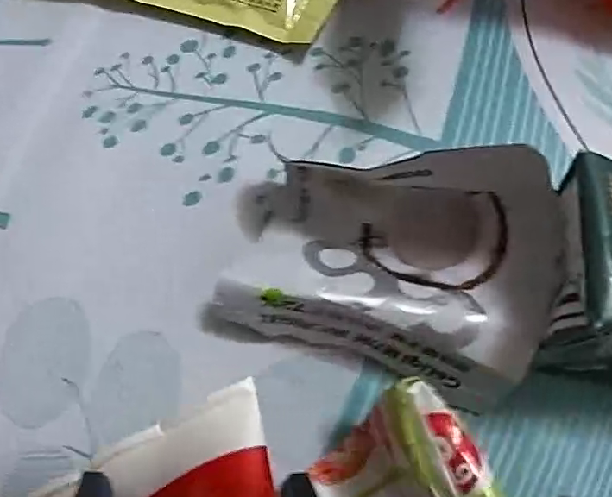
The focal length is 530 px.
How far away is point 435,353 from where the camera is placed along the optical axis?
0.122 m

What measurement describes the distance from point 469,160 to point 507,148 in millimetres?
11

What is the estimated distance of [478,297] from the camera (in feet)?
0.397

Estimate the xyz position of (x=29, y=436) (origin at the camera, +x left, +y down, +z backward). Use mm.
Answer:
(85, 57, -140)

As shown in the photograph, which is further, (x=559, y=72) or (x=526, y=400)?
(x=559, y=72)

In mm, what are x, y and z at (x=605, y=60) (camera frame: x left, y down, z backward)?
(-115, -75, -169)

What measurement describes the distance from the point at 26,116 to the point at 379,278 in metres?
0.149

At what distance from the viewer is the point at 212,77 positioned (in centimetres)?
17.7

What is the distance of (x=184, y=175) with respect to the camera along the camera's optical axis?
6.48 inches

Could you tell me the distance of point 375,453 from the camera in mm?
120

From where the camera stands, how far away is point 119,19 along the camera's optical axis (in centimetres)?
19.4

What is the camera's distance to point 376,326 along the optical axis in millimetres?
125

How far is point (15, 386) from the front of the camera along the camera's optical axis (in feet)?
0.477

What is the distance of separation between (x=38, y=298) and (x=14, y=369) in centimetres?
2.5

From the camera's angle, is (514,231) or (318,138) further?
(318,138)

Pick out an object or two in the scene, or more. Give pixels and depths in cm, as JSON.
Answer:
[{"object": "grey pouch", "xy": [384, 282], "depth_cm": 12.7}]

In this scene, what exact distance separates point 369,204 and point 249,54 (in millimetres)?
79

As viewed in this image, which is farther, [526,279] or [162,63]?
[162,63]
